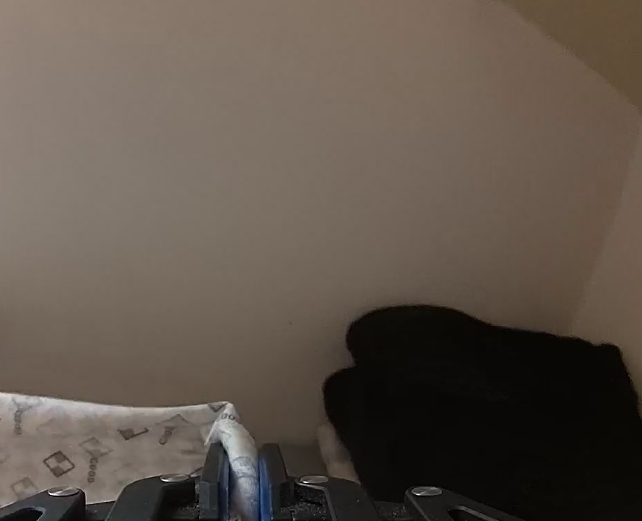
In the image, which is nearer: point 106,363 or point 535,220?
point 106,363

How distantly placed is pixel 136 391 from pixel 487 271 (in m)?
0.313

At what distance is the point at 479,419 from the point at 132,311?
0.251 m

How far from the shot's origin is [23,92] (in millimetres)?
294

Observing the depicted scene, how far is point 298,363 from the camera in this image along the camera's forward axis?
414 millimetres

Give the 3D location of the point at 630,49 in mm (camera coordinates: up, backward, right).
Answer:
(182, -351, 262)

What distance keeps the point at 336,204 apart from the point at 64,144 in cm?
19.9

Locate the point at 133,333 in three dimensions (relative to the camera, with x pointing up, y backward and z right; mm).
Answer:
(-53, -364, -138)

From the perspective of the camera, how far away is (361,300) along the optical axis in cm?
41.7

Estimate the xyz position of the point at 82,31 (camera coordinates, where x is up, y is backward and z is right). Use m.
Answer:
(0.159, -0.298, -0.151)

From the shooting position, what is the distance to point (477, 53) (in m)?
0.389

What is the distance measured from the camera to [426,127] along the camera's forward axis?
1.290ft

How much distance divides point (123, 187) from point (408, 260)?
226 millimetres

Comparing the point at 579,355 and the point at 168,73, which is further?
the point at 579,355

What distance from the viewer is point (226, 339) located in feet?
1.277

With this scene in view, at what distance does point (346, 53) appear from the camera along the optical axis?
35.9cm

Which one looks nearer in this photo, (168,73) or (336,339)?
(168,73)

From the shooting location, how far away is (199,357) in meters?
0.386

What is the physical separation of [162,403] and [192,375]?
0.034 metres

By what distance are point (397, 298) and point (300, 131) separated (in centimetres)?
15.7

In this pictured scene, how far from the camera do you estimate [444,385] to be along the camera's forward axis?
330mm
